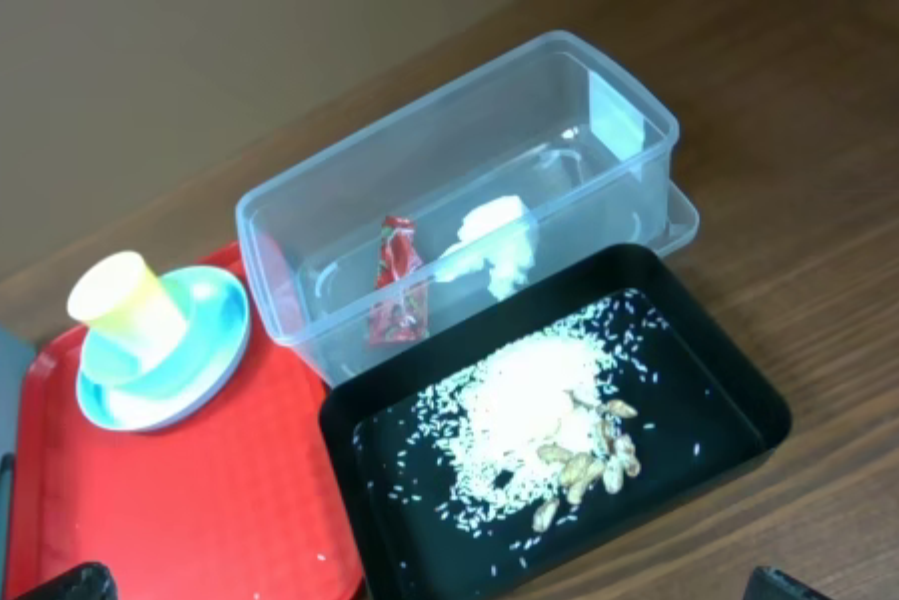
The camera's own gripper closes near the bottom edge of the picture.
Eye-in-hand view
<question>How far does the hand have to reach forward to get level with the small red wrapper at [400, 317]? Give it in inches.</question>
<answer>About 14.1 inches.</answer>
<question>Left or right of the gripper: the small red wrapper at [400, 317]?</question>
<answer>Left.</answer>
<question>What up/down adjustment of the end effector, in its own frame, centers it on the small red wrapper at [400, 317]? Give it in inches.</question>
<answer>Down by 3.7 inches.</answer>
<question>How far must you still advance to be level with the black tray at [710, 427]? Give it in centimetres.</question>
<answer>About 28.6 centimetres.</answer>
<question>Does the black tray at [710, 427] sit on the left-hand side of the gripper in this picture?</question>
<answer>No.</answer>
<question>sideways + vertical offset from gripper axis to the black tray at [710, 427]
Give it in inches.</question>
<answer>Right by 7.0 inches / down by 5.5 inches.</answer>
